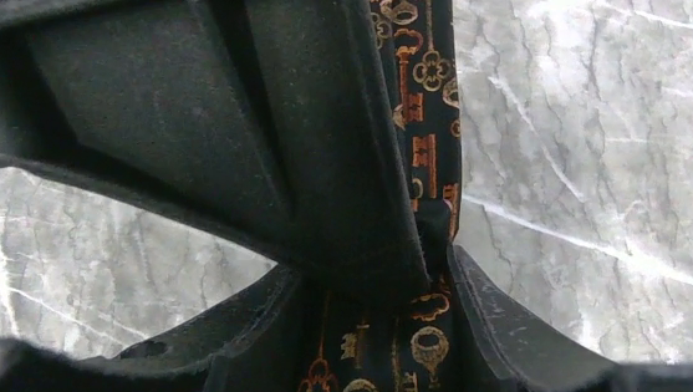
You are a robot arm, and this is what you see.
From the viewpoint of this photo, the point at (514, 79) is 16.1 centimeters away.
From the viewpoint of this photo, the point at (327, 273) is 11.0 centimeters away.
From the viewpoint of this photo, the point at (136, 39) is 8.1 centimeters away.
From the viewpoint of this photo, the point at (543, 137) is 15.5 centimeters away.
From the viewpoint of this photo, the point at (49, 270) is 17.5 centimeters away.
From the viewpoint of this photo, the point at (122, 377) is 4.4 centimeters away.
